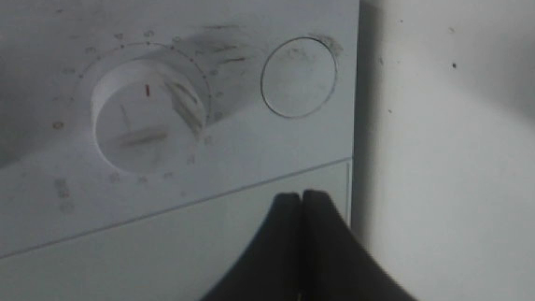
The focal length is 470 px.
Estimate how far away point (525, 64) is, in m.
0.150
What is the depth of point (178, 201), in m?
0.191
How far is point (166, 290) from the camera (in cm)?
20.6
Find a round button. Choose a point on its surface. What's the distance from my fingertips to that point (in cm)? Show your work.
Where the fingertips would meet: pixel (299, 226), depth ~ 12.0 cm
Round button: pixel (300, 71), depth ~ 19.3 cm
Forward = object depth - fingertip depth = 19.3 - 12.0 = 7.3 cm
Right of the fingertips ~ 0.0 cm
Down from the fingertips ~ -4.5 cm
Total distance = sqrt(forward**2 + right**2 + down**2) = sqrt(7.3**2 + 0.0**2 + (-4.5)**2) = 8.6 cm
